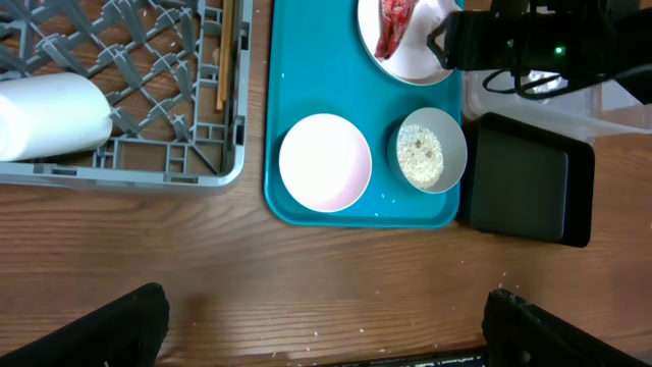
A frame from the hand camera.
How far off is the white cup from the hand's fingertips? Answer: 298 millimeters.
